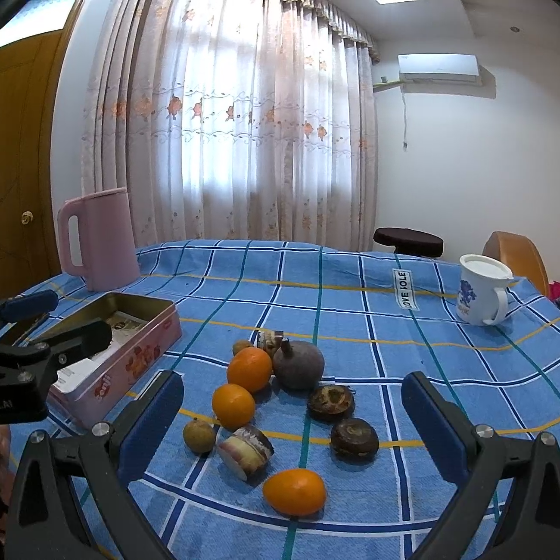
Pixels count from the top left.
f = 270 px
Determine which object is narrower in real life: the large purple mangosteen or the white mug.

large purple mangosteen

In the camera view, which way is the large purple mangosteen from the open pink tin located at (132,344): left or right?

right

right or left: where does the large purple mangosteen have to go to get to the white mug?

right

